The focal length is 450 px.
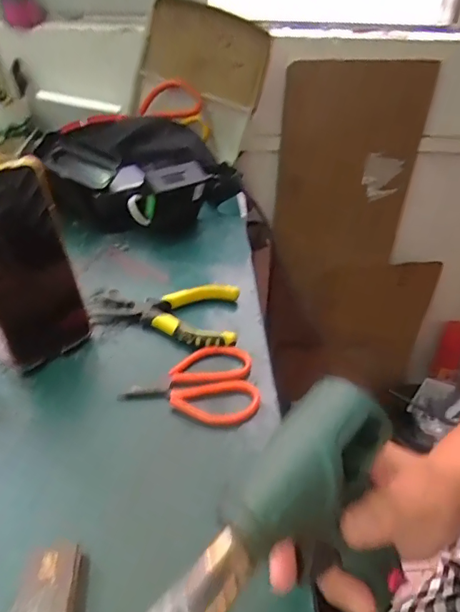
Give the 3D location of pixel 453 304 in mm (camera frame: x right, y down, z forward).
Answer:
(533, -4, 1073)

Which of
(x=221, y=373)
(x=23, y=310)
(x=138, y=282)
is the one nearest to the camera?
(x=221, y=373)

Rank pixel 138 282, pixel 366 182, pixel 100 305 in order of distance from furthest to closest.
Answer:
1. pixel 366 182
2. pixel 138 282
3. pixel 100 305

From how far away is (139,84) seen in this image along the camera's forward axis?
729 millimetres

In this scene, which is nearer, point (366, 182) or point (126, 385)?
point (126, 385)

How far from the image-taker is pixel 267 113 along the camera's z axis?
819mm

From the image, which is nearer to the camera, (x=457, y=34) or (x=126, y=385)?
(x=126, y=385)

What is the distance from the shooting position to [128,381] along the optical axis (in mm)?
412

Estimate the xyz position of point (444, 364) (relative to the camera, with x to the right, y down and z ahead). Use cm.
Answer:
(48.7, 13.4, 102.4)

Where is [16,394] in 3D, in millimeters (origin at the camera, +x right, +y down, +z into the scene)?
(-183, 76, 388)

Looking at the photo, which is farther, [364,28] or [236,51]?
[236,51]

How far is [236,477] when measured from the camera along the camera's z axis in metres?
0.37

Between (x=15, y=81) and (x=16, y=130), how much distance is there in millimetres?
70

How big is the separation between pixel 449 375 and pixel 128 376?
34.16 inches

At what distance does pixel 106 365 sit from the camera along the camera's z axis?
419mm

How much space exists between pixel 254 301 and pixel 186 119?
0.34 meters

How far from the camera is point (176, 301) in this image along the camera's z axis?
1.565ft

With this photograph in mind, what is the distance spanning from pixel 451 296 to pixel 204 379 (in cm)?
86.4

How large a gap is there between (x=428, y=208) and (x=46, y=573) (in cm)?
85.7

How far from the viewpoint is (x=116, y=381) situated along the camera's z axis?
0.41m

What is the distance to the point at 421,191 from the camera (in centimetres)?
83.8

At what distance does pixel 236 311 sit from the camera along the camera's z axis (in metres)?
0.48

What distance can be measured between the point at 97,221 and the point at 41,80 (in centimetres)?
28.9
